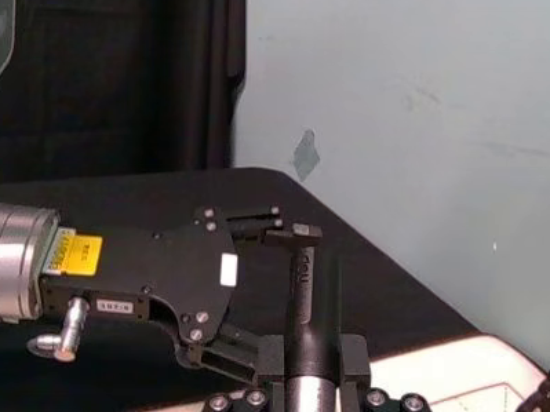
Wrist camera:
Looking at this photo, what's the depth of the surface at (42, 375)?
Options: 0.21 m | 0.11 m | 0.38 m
0.38 m
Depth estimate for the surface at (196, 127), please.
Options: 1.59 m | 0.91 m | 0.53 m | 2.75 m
0.91 m
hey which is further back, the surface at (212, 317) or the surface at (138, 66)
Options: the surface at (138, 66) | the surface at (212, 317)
the surface at (138, 66)
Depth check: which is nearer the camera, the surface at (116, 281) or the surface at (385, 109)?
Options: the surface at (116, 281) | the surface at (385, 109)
the surface at (116, 281)
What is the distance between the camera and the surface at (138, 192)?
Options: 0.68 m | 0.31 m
0.68 m
